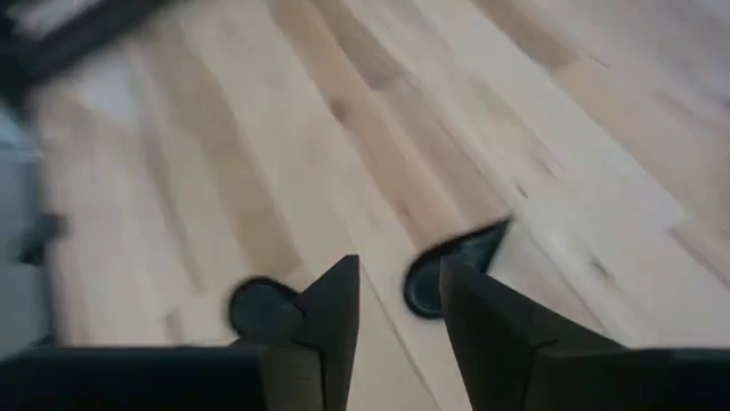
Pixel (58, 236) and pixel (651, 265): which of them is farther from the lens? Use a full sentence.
Checking pixel (58, 236) against pixel (651, 265), the farther from the camera turns out to be pixel (58, 236).
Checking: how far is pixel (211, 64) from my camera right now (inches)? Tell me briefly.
The picture puts pixel (211, 64) at a depth of 16.4 in.
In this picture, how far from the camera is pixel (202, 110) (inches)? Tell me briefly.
Pixel (202, 110) is at a depth of 15.5 in.
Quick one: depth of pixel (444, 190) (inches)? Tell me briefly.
The picture puts pixel (444, 190) at a depth of 11.9 in.
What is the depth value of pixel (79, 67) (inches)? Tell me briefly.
Measured from the camera, pixel (79, 67) is 18.4 in away.
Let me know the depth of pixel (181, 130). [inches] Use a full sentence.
The estimated depth of pixel (181, 130) from the camera is 15.4 in.
